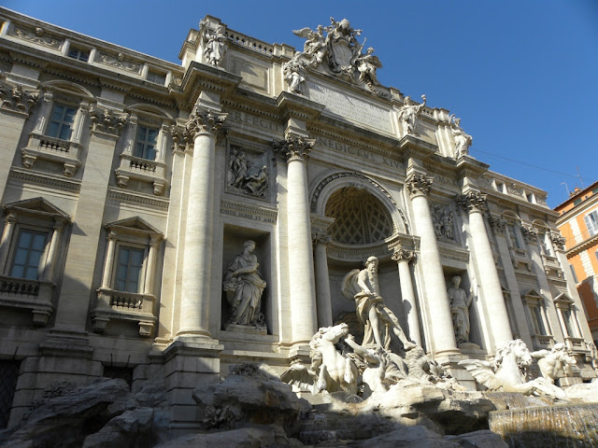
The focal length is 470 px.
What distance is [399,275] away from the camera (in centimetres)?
1828

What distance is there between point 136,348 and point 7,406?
10.2 ft

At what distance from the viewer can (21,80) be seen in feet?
46.8

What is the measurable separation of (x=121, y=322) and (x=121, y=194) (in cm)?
396

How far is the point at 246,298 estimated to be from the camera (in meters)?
14.1

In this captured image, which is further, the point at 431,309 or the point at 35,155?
the point at 431,309

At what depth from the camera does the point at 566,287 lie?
24.7 meters

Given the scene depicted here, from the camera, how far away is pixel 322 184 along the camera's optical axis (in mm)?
17625

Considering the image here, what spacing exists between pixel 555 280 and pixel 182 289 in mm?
20234

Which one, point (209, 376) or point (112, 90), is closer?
point (209, 376)

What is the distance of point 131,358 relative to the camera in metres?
12.3

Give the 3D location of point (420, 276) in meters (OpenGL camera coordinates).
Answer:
(4.66, -2.03, -18.00)

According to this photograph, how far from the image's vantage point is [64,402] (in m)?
10.1

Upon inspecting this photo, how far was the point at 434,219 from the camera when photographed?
2027 centimetres

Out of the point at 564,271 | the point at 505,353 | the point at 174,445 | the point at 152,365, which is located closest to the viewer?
the point at 174,445

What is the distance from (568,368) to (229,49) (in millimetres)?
16170

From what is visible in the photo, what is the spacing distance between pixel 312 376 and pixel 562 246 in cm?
1977

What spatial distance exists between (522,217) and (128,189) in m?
20.5

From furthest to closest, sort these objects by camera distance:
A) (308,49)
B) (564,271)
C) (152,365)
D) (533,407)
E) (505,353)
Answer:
(564,271) → (308,49) → (505,353) → (152,365) → (533,407)

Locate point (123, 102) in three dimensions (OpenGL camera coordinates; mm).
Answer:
(-5869, 4085, -15672)

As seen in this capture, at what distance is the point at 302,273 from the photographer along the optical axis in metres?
14.6

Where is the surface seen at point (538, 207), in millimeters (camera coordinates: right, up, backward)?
(13335, 910, -26031)

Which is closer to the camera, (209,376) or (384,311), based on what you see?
(209,376)
